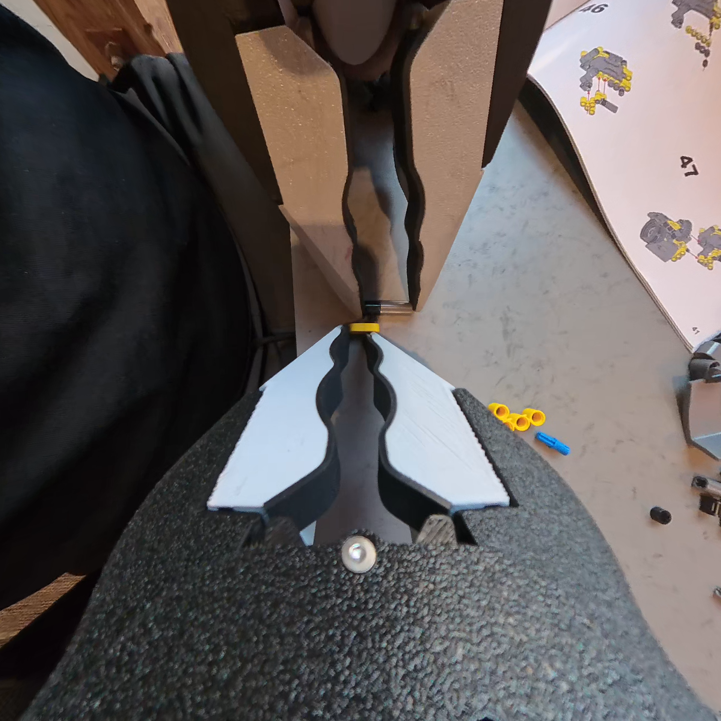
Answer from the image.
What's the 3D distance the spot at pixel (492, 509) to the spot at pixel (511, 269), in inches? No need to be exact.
approx 5 in
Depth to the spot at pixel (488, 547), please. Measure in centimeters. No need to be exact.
The spot at pixel (488, 547) sits about 6 cm away.
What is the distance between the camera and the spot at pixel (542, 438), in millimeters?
Approximately 153 mm.
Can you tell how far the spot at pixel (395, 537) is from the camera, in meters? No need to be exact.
Maybe 0.15 m.
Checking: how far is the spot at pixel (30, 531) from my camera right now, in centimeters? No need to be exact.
It's about 14 cm away.
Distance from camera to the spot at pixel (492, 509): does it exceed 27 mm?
Yes.
